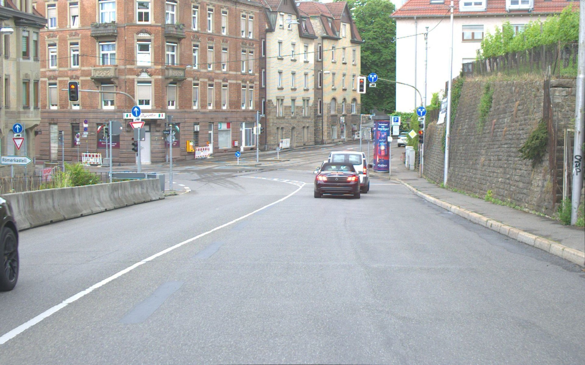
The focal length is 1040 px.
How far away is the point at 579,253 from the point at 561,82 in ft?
37.0

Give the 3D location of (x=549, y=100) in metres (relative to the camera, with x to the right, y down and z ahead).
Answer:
(6.96, -2.10, 28.08)

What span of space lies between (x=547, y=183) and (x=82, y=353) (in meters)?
19.6

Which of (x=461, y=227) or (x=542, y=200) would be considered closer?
(x=461, y=227)

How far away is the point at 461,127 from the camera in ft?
173

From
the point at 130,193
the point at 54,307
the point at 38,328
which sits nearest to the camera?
the point at 38,328

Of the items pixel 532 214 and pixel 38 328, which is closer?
pixel 38 328

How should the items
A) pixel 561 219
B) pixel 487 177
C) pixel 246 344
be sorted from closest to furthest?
pixel 246 344 → pixel 561 219 → pixel 487 177

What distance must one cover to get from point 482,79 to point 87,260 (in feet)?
112

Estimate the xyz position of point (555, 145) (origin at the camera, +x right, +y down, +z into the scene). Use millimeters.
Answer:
(6504, -815, 25650)

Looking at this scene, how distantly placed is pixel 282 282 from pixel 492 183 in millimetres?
24169

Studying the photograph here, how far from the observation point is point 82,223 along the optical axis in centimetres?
2416

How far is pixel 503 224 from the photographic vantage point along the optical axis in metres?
23.0

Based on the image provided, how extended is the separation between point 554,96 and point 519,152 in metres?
4.72

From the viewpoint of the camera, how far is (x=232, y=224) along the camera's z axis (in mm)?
22711

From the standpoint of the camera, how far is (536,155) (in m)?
26.3

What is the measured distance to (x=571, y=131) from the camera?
1037 inches

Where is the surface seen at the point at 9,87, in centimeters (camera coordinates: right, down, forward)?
(-1746, -562, 6485)

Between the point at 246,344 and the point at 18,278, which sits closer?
the point at 246,344

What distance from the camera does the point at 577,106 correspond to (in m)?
26.4

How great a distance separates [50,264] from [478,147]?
99.4 ft

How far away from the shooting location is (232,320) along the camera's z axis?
9840 millimetres

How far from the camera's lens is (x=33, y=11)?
229ft
